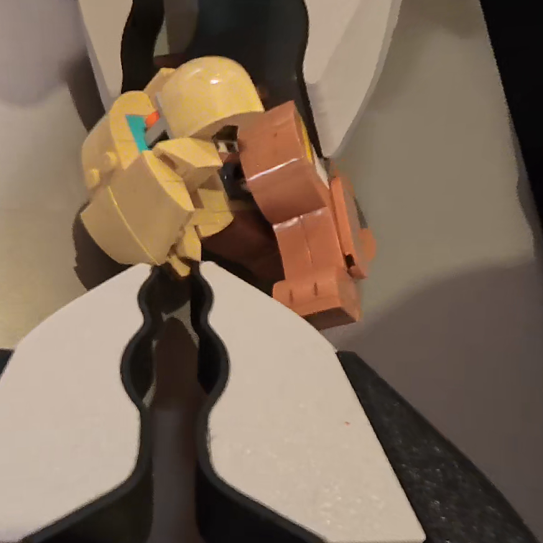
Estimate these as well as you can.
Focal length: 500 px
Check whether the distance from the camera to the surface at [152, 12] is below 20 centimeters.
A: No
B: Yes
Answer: B
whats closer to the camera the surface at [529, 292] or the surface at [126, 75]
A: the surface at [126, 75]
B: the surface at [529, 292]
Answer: A
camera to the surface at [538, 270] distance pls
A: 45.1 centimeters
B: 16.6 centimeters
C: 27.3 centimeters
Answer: C
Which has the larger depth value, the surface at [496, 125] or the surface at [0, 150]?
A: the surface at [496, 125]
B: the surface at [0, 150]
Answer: A
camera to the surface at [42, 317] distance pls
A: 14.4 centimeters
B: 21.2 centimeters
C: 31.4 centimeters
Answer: A
